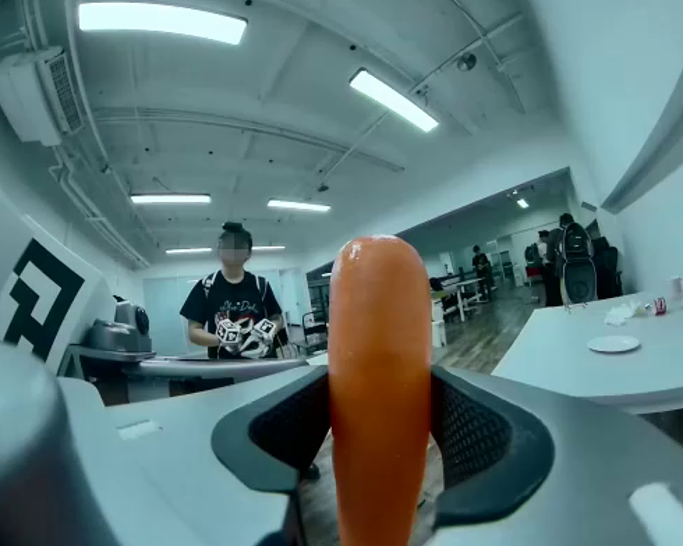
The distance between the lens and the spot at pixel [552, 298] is 7.3 feet.
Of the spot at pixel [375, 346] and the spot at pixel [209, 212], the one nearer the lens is the spot at pixel [375, 346].
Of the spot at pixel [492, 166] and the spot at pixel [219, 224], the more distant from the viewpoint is the spot at pixel [219, 224].
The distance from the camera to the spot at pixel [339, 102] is 6.8 feet.
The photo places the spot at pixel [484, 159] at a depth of 7.8 feet.
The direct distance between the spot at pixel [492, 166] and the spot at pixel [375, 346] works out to 11.3 feet.
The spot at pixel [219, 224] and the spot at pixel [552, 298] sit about 24.0 feet from each other.
